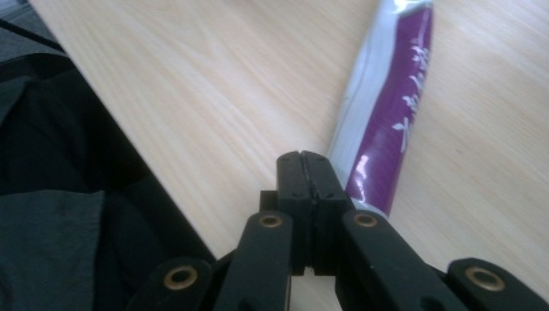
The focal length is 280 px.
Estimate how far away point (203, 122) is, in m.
0.147
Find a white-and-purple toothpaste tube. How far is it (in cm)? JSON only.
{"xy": [390, 71], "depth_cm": 14.4}
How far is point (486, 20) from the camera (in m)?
0.174
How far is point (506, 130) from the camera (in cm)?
14.5
